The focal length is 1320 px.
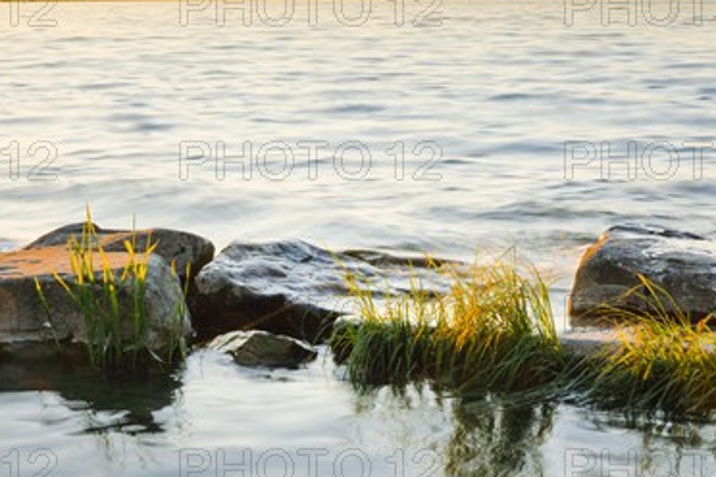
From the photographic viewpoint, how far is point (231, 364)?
350 inches

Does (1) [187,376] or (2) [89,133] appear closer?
(1) [187,376]

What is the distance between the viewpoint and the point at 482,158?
22260 millimetres

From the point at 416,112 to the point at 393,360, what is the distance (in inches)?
867

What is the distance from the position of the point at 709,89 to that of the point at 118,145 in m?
16.8

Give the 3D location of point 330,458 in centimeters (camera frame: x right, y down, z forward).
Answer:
(-15, 117, 708)

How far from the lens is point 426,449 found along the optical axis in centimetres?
718

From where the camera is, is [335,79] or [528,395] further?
[335,79]

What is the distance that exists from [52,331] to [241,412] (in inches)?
66.6

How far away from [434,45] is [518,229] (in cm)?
4457

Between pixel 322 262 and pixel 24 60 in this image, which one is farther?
pixel 24 60

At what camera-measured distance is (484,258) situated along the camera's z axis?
1337 centimetres

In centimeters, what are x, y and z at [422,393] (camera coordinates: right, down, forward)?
(40, 95, 816)

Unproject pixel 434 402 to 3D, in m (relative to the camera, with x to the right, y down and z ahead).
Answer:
(0.46, 0.99, 7.98)

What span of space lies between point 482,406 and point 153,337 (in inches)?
91.5

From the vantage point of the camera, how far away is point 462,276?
11073 millimetres

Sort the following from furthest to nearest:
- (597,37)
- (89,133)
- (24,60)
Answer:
1. (597,37)
2. (24,60)
3. (89,133)

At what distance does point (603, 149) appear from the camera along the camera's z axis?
76.9 feet

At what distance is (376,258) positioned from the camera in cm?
1204

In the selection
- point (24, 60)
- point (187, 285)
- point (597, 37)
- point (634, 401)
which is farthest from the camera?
point (597, 37)

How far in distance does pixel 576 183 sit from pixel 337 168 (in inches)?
157

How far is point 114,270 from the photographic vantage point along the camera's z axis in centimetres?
903

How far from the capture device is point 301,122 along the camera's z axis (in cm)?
2882
